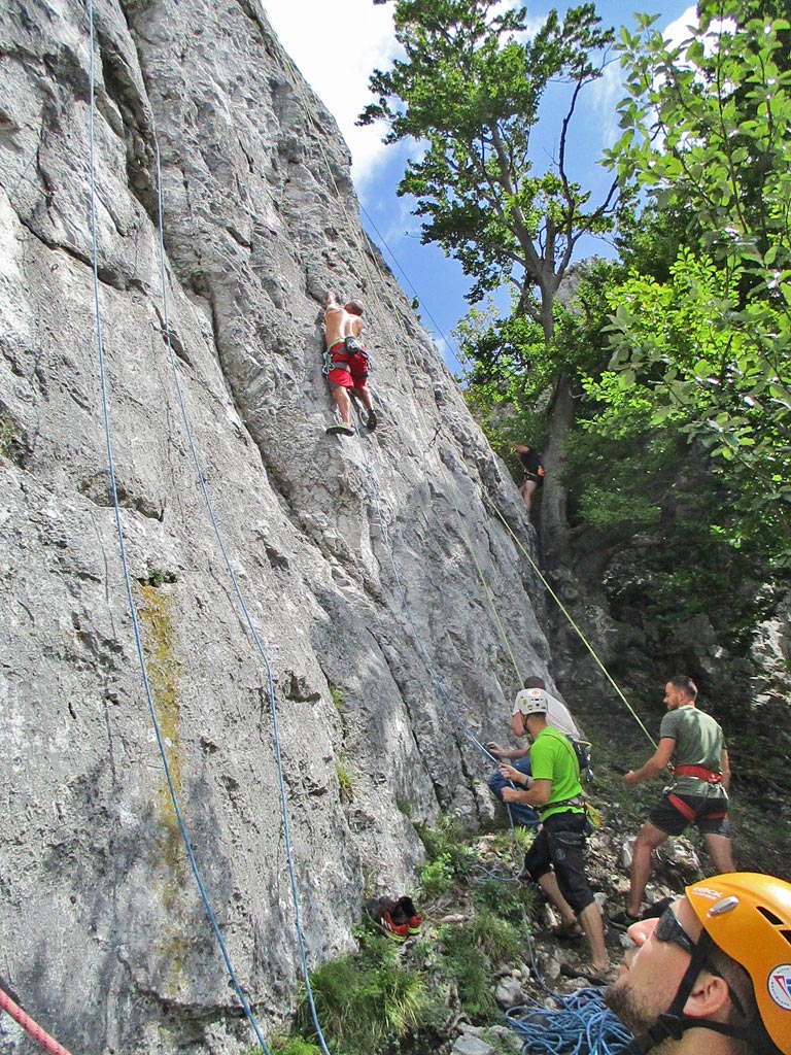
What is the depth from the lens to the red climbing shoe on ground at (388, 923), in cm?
402.3
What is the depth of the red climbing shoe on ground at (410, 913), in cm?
407.4
